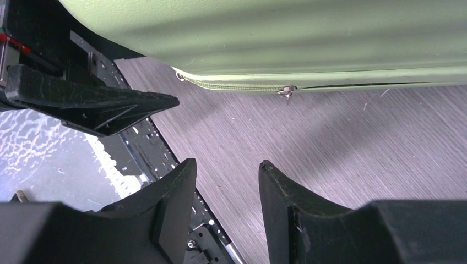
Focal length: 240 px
(1) how much do we shift the wrist sideways to center the fingers on the luggage
Solution: left by 0.2 cm
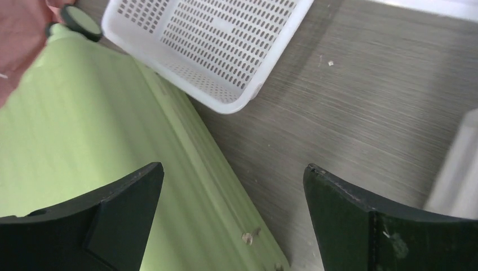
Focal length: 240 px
(2) how much do we shift the wrist sideways to center the fingers on the black wheel at 78,21
Solution: left by 20.4 cm
